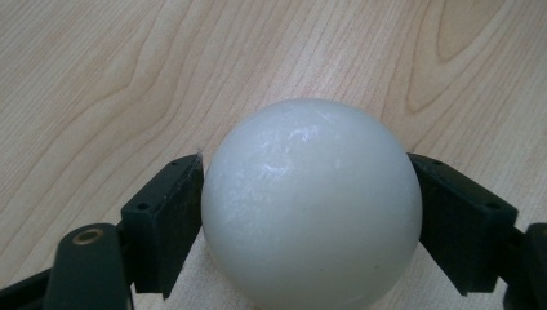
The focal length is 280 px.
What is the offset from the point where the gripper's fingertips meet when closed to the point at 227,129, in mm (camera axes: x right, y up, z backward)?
(-29, 18, -7)

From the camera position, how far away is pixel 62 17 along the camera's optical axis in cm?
14.1

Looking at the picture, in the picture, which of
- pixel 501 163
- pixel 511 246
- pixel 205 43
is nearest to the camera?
pixel 511 246

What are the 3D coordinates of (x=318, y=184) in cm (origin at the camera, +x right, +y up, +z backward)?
(1.1, -0.7, -6.8)

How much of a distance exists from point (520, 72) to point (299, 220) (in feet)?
0.391

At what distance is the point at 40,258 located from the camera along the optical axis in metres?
0.115

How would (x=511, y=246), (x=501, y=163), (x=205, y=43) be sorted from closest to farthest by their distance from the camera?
(x=511, y=246)
(x=501, y=163)
(x=205, y=43)

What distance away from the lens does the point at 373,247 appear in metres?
0.068

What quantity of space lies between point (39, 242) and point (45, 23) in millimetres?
107

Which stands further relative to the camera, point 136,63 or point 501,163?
point 136,63

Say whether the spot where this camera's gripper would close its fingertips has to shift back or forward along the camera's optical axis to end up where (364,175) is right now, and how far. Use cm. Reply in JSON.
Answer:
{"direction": "back", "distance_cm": 4.3}

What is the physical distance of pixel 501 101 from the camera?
0.114 metres

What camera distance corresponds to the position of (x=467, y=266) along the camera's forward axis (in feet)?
0.225

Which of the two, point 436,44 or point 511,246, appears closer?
point 511,246

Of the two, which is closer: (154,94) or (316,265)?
(316,265)

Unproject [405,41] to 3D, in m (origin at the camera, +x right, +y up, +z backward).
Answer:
(0.058, 0.050, -0.123)

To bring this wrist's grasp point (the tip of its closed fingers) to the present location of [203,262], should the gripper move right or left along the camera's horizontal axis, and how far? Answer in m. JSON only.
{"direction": "left", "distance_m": 0.037}

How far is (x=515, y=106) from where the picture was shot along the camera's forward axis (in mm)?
113

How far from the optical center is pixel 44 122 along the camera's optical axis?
129 millimetres

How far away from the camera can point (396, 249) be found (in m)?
0.071

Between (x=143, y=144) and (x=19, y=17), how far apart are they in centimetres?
10.0

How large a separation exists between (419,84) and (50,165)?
16.5 cm

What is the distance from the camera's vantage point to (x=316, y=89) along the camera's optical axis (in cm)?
12.2

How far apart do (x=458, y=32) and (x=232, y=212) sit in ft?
0.411

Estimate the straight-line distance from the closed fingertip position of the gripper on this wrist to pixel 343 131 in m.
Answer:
0.043

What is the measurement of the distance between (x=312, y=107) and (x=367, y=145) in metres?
0.018

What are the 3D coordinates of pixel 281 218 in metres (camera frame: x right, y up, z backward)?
(0.002, -0.015, -0.067)
